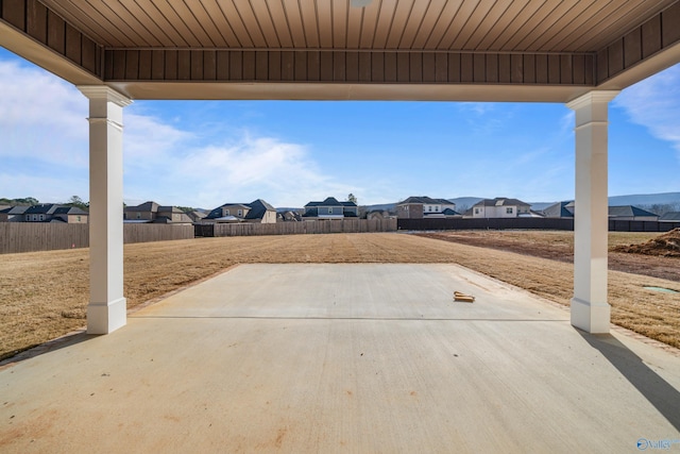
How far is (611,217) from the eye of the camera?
4891 centimetres

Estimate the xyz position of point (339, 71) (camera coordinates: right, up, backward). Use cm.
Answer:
(-1, 179, -346)

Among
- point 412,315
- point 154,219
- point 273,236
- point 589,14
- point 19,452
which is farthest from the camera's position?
point 154,219

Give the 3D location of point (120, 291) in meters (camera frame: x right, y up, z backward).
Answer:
(-2.80, -0.83, -3.83)

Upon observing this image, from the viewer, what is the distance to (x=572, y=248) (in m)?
15.2

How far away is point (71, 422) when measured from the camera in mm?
1993

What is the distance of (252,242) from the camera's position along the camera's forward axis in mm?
20844

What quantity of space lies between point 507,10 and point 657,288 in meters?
7.04

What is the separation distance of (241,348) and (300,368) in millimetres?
801

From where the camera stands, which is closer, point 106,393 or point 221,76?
point 106,393

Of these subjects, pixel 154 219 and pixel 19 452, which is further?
pixel 154 219

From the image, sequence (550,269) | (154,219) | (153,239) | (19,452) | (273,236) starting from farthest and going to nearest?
(154,219) → (273,236) → (153,239) → (550,269) → (19,452)

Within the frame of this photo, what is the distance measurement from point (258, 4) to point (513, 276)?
297 inches

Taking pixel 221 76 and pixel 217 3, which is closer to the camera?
pixel 217 3

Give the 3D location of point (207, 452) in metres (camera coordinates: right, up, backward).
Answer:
(-0.76, -1.29, -1.73)

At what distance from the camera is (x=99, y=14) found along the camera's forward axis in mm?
2859

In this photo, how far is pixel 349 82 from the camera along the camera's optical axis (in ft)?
11.4

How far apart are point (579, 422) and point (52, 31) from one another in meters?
5.35

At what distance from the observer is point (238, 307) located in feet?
15.2

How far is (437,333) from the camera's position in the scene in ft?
11.8

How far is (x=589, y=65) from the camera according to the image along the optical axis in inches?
139

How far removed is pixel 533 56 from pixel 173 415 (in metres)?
4.98

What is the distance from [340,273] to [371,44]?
219 inches
